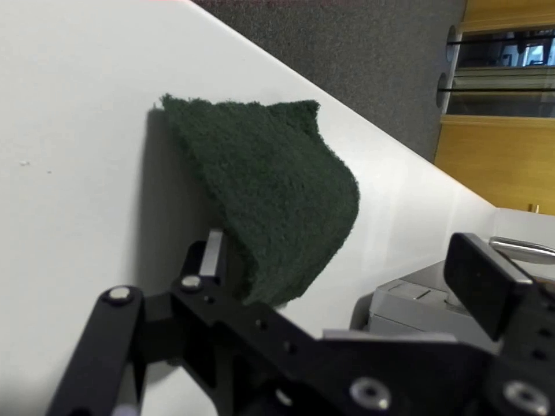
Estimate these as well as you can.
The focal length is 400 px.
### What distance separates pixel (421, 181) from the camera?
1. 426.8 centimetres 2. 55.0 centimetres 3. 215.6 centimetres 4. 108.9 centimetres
2

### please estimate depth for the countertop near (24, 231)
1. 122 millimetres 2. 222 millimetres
1

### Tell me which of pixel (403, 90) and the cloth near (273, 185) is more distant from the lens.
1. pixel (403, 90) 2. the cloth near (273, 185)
1

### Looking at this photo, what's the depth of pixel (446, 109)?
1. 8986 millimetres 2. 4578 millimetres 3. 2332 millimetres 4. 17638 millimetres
2

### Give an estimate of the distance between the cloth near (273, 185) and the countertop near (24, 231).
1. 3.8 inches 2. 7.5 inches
1

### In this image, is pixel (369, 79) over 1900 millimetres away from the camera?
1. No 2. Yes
2

